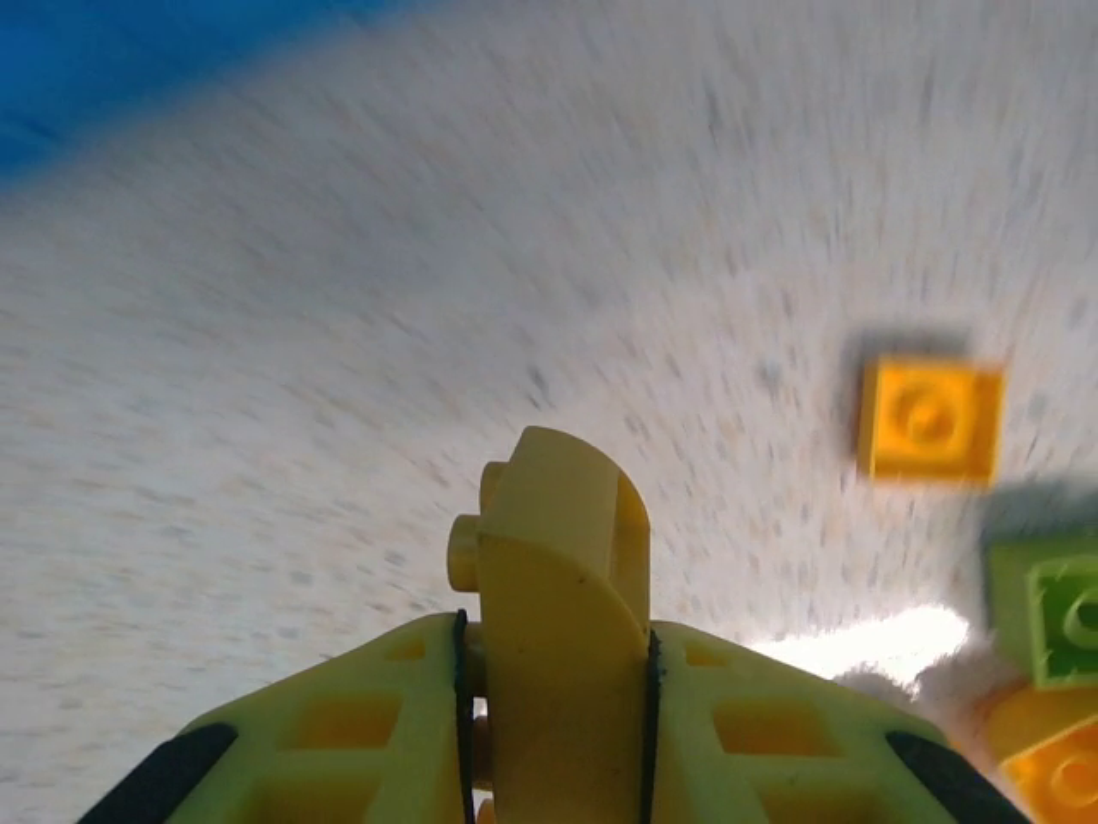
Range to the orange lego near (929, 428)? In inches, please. 6.8
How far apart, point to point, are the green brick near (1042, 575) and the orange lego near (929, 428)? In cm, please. 4.5
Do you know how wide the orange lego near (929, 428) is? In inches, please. 1.3
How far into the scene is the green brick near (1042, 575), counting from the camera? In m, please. 0.166
